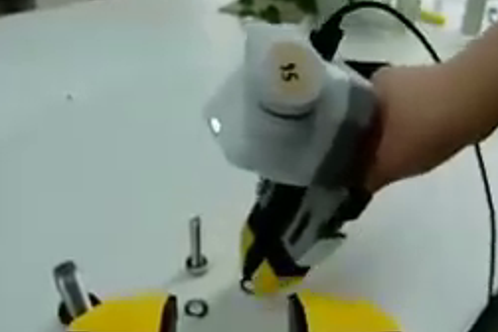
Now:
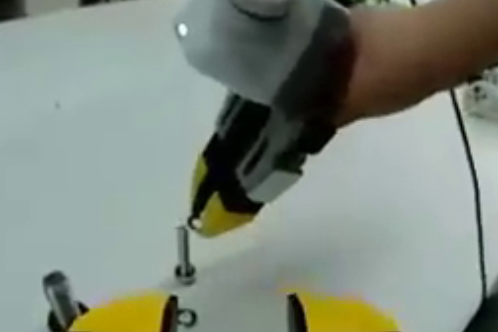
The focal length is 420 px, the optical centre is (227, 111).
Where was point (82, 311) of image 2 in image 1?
[92, 302]
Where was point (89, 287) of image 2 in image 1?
[100, 278]
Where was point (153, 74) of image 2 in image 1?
[164, 65]
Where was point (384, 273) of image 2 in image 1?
[395, 266]
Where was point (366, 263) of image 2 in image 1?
[377, 256]
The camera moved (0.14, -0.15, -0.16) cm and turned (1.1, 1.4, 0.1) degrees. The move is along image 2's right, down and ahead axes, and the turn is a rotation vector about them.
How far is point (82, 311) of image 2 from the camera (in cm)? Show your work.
Match in image 1: (92, 302)
Lens distortion: too large to triangulate
Depth by eye ≈ 28.1 cm
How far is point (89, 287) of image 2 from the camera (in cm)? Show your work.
Match in image 1: (100, 278)
Lens distortion: too large to triangulate
Depth by eye ≈ 32.0 cm
